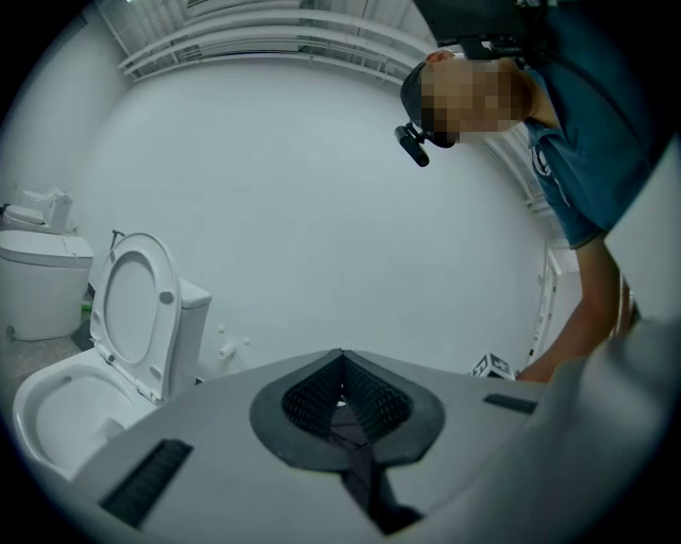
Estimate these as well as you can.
The camera sees the spot at <408, 243> at a depth of 85.6 cm.
The estimated depth of the spot at <231, 179> from the camera is 70.6 cm.
Measured point to point, the spot at <231, 179> and the spot at <385, 202> are 86.7 cm apart.
As far as I can tell, the spot at <270, 265> is 73.5 cm from the camera.
The distance from the camera to the spot at <335, 290> is 78.2 cm.
The range from the camera to the spot at <385, 202> is 84.5 cm.
